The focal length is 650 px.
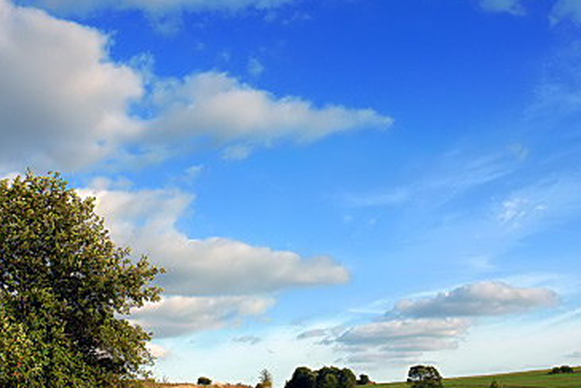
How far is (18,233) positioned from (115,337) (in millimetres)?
5021

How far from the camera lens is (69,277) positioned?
22034 mm

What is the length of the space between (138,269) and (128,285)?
69 centimetres

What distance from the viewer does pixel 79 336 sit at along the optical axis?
73.7ft

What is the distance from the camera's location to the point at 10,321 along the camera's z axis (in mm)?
19467

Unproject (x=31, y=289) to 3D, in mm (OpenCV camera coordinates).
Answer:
(-8664, 3223, 20636)

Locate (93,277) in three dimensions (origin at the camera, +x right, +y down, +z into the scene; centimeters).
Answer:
(-697, 296, 2202)

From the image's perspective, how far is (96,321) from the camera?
2228cm

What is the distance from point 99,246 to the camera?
2270cm

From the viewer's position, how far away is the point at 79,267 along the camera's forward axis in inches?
864

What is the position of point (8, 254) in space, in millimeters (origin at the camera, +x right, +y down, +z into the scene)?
(-9525, 2077, 20886)

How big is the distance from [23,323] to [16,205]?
4.09m

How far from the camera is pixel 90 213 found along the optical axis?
23.1 metres

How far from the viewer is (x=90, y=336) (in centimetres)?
2238

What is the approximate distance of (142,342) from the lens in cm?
2321

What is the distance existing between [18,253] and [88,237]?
2.46 metres

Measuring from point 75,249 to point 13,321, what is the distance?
3.40m

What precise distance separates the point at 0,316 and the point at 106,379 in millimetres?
4918
